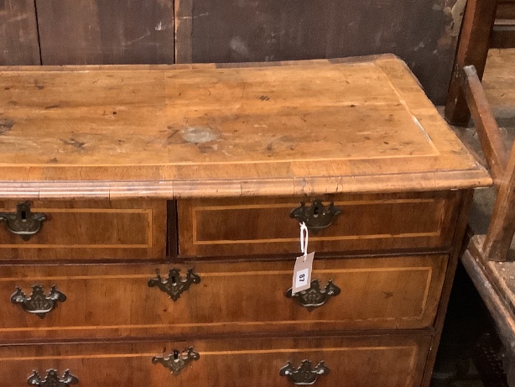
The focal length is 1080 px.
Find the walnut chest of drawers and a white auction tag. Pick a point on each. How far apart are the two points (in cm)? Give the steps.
Walnut chest of drawers: pixel (169, 288), depth ≈ 169.8 cm
White auction tag: pixel (303, 263), depth ≈ 167.3 cm
Gap in the image plane ≈ 21.1 cm
Depth gap = 169.8 - 167.3 = 2.5 cm
Total distance = √(gap in the image plane² + depth gap²) = √(21.1² + 2.5²) = 21.2 cm
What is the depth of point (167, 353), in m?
1.791
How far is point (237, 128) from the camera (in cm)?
172.1
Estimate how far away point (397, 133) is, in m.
1.695
